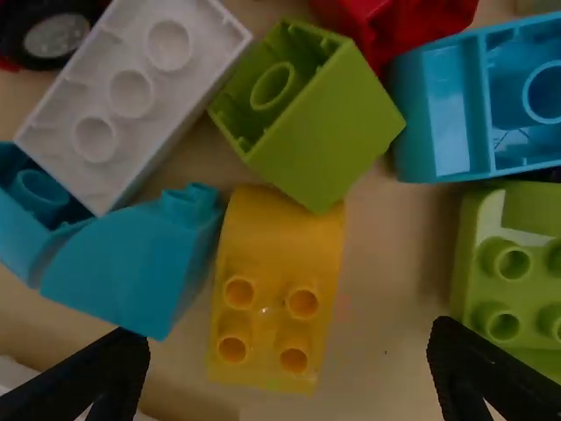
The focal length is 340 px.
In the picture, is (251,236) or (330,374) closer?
(251,236)

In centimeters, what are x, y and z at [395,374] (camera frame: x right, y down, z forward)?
(3.6, 5.4, 11.5)

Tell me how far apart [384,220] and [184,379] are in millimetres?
88

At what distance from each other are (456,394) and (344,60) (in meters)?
0.081

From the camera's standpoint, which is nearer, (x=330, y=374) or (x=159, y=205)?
(x=159, y=205)

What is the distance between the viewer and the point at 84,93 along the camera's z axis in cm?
8.9

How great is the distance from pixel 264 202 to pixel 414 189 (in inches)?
1.78

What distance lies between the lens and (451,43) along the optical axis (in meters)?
0.077

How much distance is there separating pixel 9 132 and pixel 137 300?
75 millimetres

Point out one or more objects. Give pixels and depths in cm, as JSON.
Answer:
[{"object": "yellow block", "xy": [274, 281], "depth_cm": 8.8}]

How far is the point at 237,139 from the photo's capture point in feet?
0.266

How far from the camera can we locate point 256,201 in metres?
0.092

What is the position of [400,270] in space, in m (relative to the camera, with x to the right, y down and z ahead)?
(0.035, 0.018, 0.107)

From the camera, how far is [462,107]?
80mm

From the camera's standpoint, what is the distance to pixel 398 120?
0.270 ft

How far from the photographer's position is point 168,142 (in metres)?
0.093

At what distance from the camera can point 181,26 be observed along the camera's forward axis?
0.275 feet
